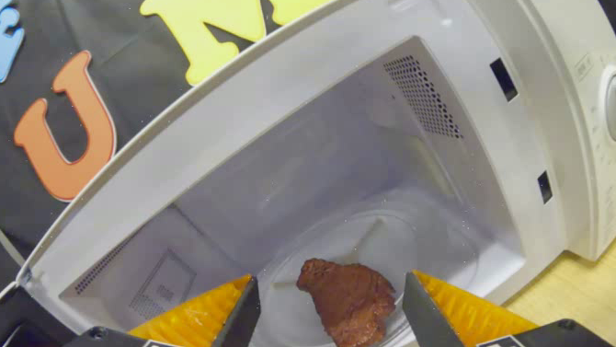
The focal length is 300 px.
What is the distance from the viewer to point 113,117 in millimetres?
513

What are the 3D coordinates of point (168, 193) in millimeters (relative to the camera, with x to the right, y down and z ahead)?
(-65, 11, 128)

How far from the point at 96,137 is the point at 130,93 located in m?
0.13

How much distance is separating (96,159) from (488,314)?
694 millimetres

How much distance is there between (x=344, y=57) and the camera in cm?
11.4

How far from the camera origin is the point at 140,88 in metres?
0.51

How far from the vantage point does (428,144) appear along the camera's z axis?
19.8cm

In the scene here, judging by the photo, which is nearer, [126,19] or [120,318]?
[120,318]

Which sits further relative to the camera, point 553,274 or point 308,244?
point 308,244

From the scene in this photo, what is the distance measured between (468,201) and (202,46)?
0.54 m

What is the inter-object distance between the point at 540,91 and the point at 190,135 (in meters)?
0.17

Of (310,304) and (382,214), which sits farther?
(382,214)

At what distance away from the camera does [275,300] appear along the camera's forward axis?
29.2cm

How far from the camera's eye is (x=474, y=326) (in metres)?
0.08

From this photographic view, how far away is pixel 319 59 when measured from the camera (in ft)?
0.38

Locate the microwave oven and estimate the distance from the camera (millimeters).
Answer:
(553, 93), 102 millimeters

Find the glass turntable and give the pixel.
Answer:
(314, 341)

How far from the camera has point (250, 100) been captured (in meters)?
0.12

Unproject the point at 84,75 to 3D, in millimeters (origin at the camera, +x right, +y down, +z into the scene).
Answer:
(-499, -240, 482)
